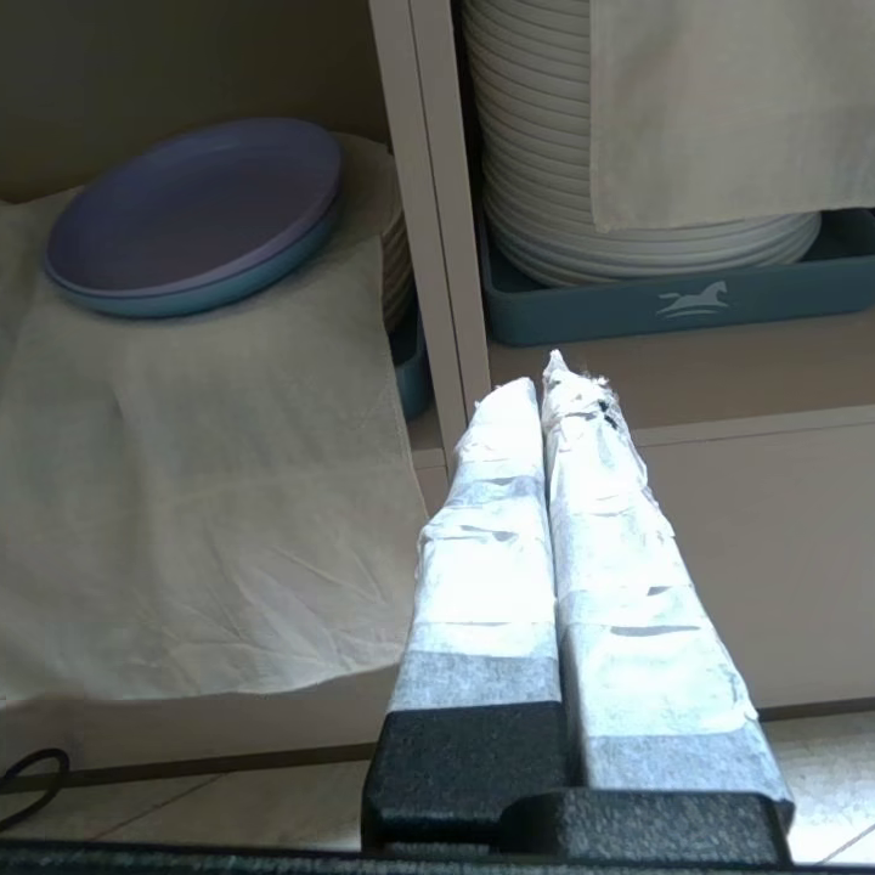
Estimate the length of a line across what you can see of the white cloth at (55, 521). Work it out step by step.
Physical size: about 35.0 cm
Edge pixels: (42, 202), (63, 696)
Apparent size = sqrt((63 - 42)^2 + (696 - 202)^2) = 494 px
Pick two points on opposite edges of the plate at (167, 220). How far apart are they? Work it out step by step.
Physical size: about 19.2 cm
Edge pixels: (45, 267), (340, 156)
Apparent size = sqrt((340 - 45)^2 + (267 - 156)^2) = 315 px
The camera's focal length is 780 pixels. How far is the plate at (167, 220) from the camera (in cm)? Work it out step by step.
Distance from the camera = focal length * physical size / apparent size = 780 * 19.2 / 315 = 47.5 cm
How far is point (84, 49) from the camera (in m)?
0.594
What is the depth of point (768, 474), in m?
0.474
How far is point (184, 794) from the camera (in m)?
0.729
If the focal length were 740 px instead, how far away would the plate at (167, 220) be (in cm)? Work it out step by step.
Distance from the camera = focal length * physical size / apparent size = 740 * 19.2 / 315 = 45.1 cm
